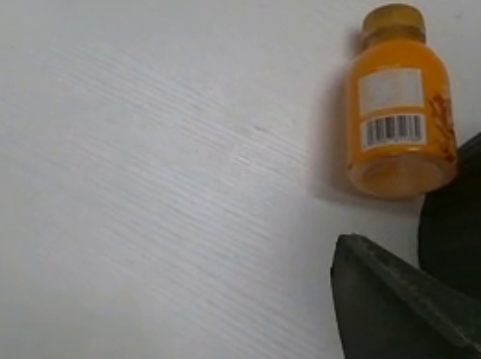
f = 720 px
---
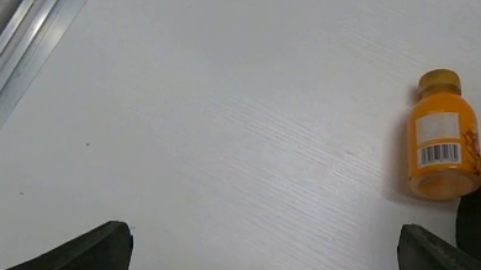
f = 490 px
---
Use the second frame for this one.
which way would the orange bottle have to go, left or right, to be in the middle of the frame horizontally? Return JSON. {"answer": "left"}
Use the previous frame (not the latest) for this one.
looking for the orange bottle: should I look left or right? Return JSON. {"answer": "right"}
